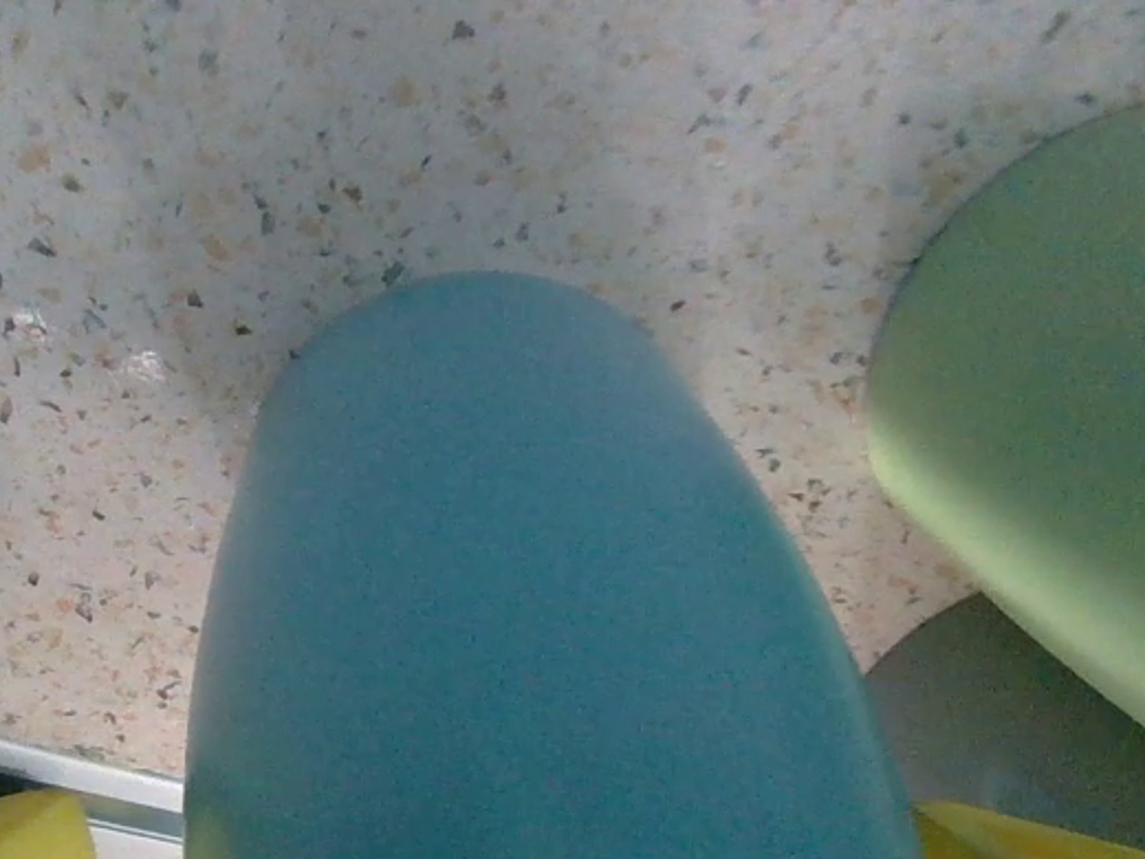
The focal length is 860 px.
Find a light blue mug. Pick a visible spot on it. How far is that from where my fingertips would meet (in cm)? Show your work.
Where the fingertips would meet: at (480, 842), depth ≈ 9.3 cm
Light blue mug: at (544, 791), depth ≈ 6.6 cm
Ahead = object depth - fingertip depth = 6.6 - 9.3 = -2.7 cm
Right of the fingertips ≈ 0.5 cm
Down from the fingertips ≈ -1.4 cm
Straight-line distance = √(ahead² + right² + down²) = √((-2.7)² + 0.5² + (-1.4)²) = 3.1 cm
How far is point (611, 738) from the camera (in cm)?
6.9
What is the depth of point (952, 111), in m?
0.128
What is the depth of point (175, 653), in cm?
16.7
